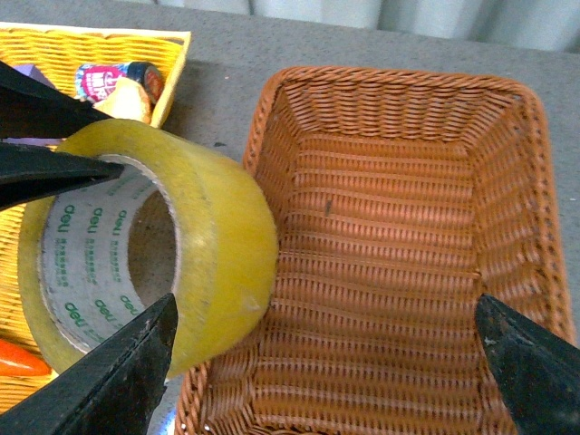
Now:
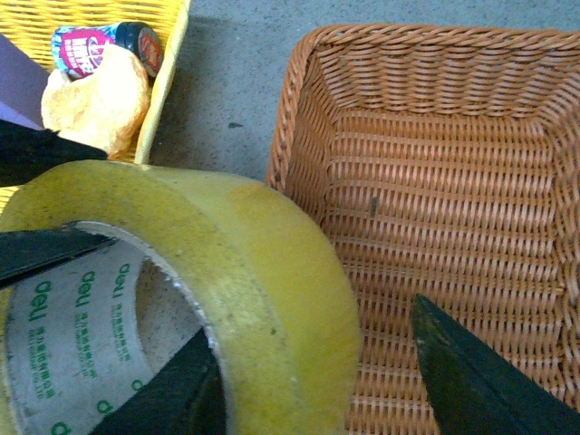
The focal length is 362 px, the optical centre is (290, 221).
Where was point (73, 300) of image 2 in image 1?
[86, 227]
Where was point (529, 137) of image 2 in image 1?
[455, 156]
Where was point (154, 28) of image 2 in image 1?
[158, 67]
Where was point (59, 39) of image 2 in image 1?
[81, 73]
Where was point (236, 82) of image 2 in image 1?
[223, 111]
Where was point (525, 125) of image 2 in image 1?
[451, 147]
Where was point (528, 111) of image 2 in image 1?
[454, 136]
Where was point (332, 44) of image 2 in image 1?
[296, 81]
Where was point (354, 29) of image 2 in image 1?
[313, 70]
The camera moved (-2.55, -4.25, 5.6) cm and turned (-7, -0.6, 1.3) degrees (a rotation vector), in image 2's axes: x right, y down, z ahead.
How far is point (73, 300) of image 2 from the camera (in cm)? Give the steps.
Same point in image 1: (86, 227)
Lens distortion: small
Corrected for the turn = (86, 227) rotated by (7, 0.6, -1.3) degrees = (90, 187)
Parallax in y = 187 - 300 = -113 px
Pixels from centre = 187 - 221 = -34 px
Depth = (focal length * move down - pixels from centre * move ahead) / parallax = (362 * (-4.25) - (-34) * 5.6) / (-113) = (-1538.5 - (-190.4)) / (-113) = -1348.1 / (-113) = 11.9 cm
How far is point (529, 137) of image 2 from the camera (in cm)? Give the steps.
Same point in image 1: (455, 156)
Lens distortion: small
Corrected for the turn = (455, 156) rotated by (7, 0.6, -1.3) degrees = (463, 105)
Parallax in x = 463 - 529 = -66 px
Pixels from centre = 463 - 290 = 173 px
Depth = (focal length * move right - pixels from centre * move ahead) / parallax = (362 * (-2.55) - 173 * 5.6) / (-66) = (-923.1 - 968.8) / (-66) = -1891.9 / (-66) = 28.7 cm
